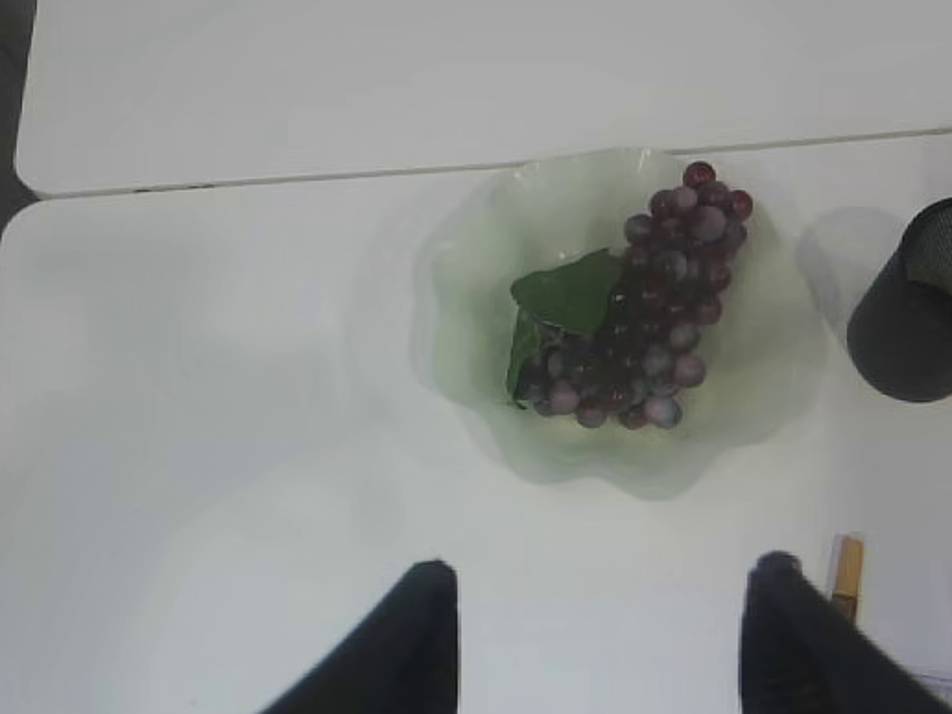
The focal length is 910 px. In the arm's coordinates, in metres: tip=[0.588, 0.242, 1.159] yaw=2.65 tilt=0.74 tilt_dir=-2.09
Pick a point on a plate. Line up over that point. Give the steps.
Plate: pixel (452, 320)
Going straight down, the gripper lands at: (567, 708)
Offset right in the picture ~ -0.070 m
Offset up in the picture ~ 0.207 m
Picture right, in the arm's axes = (cos(yaw), sin(yaw)) = (cos(2.65), sin(2.65)) = (-0.882, 0.472)
Picture up, in the arm's axes = (-sin(yaw), cos(yaw)) = (-0.472, -0.882)
Move = offset right * picture right + offset up * picture up = -0.070 * (-0.882, 0.472) + 0.207 * (-0.472, -0.882) = (-0.036, -0.216) m
New position = tip + move = (0.588, 0.242) + (-0.036, -0.216) = (0.552, 0.026) m
Length of the move = sqrt((-0.036)**2 + (-0.216)**2) = 0.219 m
Lined up before moving (within 0.02 m)? 0.219 >= 0.02, so no
